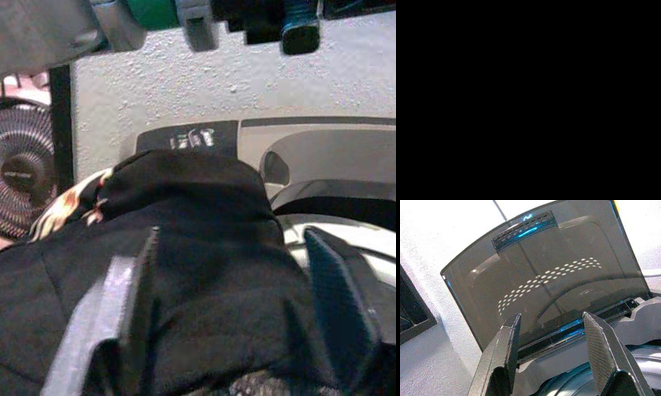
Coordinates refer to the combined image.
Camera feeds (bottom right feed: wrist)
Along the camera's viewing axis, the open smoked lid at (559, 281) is 0.380 meters out.
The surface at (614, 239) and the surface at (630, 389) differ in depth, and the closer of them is the surface at (630, 389).
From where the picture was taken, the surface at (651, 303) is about 0.343 meters away.
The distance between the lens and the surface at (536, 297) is 0.384 meters.
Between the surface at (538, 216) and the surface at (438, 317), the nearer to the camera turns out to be the surface at (538, 216).
